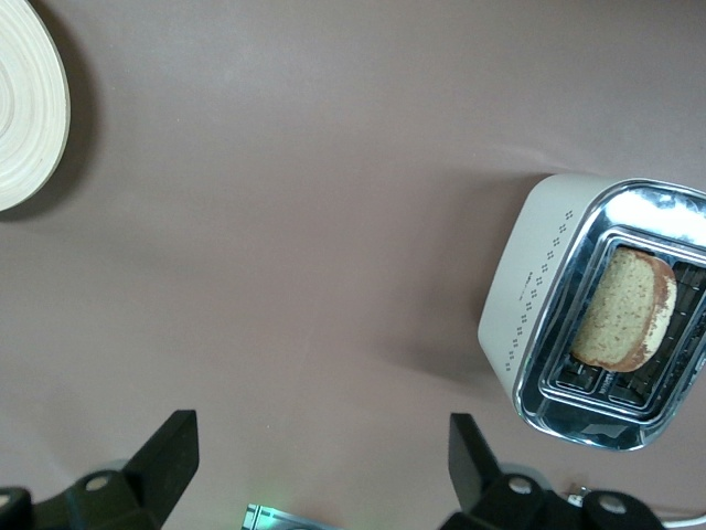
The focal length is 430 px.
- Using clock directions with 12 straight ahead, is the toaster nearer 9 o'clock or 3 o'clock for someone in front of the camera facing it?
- 9 o'clock.
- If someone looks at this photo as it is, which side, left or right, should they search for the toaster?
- Right.
